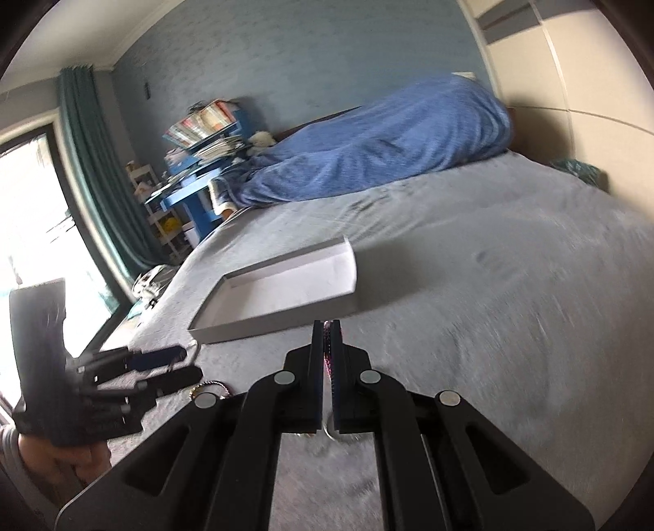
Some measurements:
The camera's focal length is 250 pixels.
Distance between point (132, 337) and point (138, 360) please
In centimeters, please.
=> 45.1 cm
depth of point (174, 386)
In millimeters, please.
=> 139 mm
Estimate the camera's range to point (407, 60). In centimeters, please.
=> 123.4 cm
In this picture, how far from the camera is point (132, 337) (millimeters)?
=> 479 mm
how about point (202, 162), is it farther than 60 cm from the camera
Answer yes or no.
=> yes
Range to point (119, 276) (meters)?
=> 1.629 m
